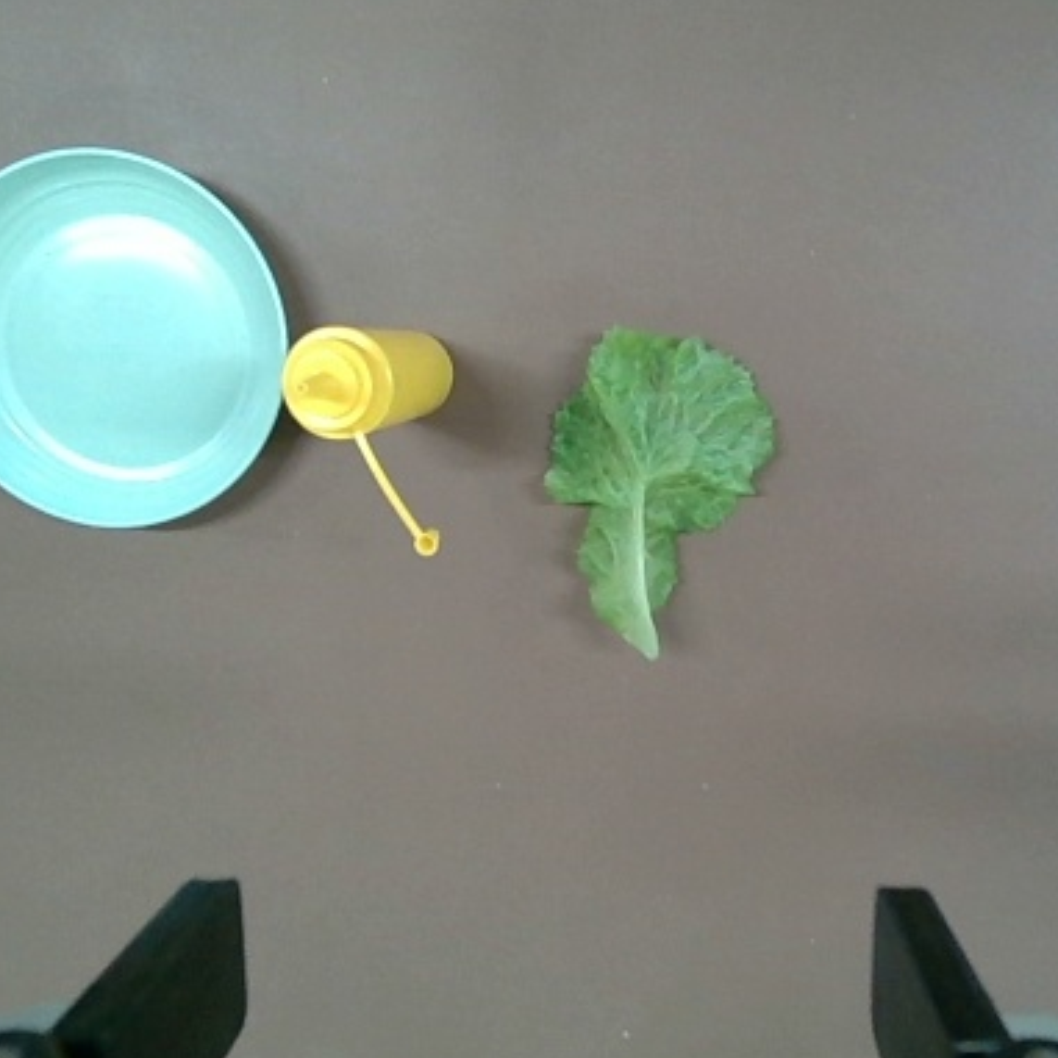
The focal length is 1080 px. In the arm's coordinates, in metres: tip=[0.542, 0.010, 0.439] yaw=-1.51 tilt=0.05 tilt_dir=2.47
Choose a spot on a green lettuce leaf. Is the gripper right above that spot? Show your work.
Green lettuce leaf: at (667, 431)
Spot straight below the gripper: (638, 513)
Offset right in the picture ≈ 0.017 m
Offset up in the picture ≈ 0.043 m
Picture right, in the arm's axes = (cos(yaw), sin(yaw)) = (cos(-1.51), sin(-1.51)) = (0.061, -0.998)
Picture up, in the arm's axes = (-sin(yaw), cos(yaw)) = (0.998, 0.061)
Move = offset right * picture right + offset up * picture up = 0.017 * (0.061, -0.998) + 0.043 * (0.998, 0.061) = (0.044, -0.014) m
Goal = tip + move = (0.542, 0.010) + (0.044, -0.014) = (0.586, -0.004) m
Length of the move = sqrt(0.044^2 + (-0.014)^2) = 0.046 m
Lined up (within 0.02 m)? 0.046 >= 0.02, so no
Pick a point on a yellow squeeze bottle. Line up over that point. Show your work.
Yellow squeeze bottle: at (351, 379)
Spot straight below the gripper: (638, 513)
Offset right in the picture ≈ -0.113 m
Offset up in the picture ≈ 0.076 m
Picture right, in the arm's axes = (cos(yaw), sin(yaw)) = (cos(-1.51), sin(-1.51)) = (0.061, -0.998)
Picture up, in the arm's axes = (-sin(yaw), cos(yaw)) = (0.998, 0.061)
Move = offset right * picture right + offset up * picture up = -0.113 * (0.061, -0.998) + 0.076 * (0.998, 0.061) = (0.069, 0.117) m
Goal = tip + move = (0.542, 0.010) + (0.069, 0.117) = (0.611, 0.127) m
Length of the move = sqrt(0.069^2 + 0.117^2) = 0.136 m
Lined up before moving (within 0.02 m)? 0.136 >= 0.02, so no
